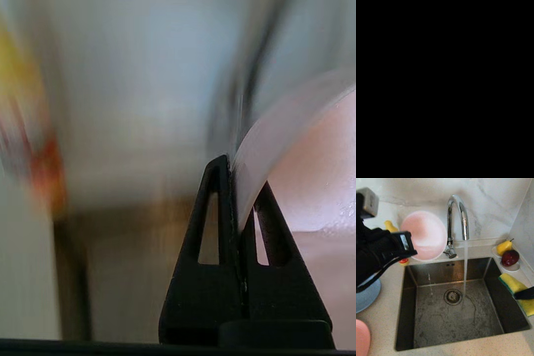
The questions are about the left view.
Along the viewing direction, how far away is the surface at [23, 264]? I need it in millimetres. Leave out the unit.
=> 374
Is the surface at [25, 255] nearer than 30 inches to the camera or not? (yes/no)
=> yes
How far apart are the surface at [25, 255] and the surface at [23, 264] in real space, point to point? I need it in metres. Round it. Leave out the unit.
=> 0.01
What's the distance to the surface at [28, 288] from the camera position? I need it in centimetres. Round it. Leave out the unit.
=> 36
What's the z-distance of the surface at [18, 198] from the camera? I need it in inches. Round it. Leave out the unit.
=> 16
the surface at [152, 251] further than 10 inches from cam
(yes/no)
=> yes
